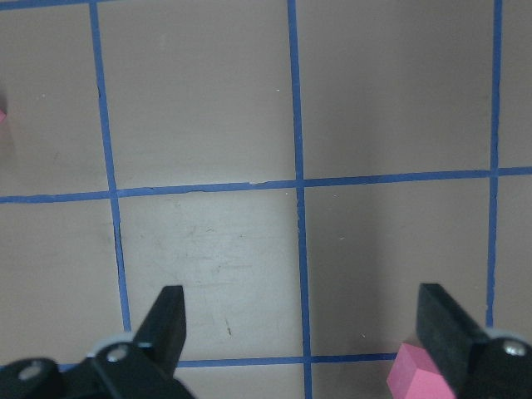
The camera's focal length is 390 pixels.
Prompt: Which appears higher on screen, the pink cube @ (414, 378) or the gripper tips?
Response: the gripper tips

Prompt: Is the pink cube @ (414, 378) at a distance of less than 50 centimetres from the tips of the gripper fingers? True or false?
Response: true

